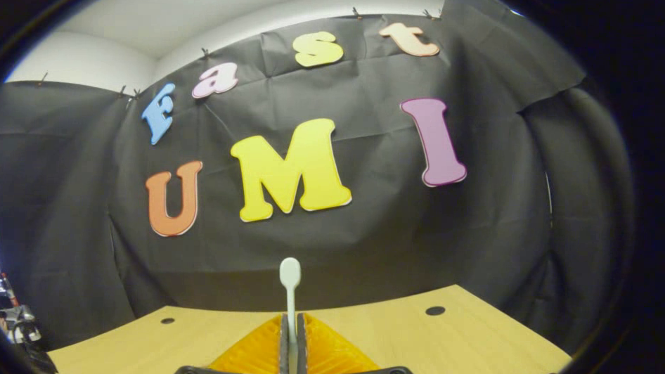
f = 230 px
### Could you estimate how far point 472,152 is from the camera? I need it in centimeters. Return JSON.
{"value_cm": 60.8}

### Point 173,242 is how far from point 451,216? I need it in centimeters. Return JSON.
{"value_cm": 95.2}

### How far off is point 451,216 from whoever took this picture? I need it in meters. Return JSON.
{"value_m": 0.607}

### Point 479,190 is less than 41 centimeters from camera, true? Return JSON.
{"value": false}

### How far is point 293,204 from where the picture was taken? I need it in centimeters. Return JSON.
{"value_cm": 65.8}

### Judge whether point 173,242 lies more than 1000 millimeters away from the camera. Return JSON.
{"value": false}

